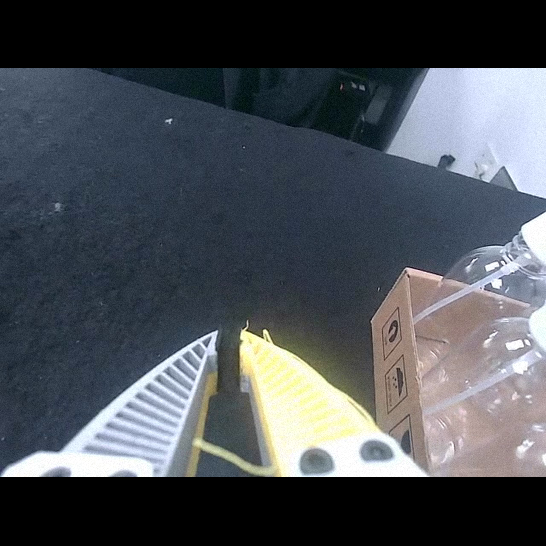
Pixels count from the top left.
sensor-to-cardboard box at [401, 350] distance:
20.5 cm
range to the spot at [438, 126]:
182.5 cm
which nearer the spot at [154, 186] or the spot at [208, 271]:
the spot at [208, 271]
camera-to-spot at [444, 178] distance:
42.4 cm
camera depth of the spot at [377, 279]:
29.9 cm
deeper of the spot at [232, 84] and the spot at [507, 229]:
the spot at [232, 84]
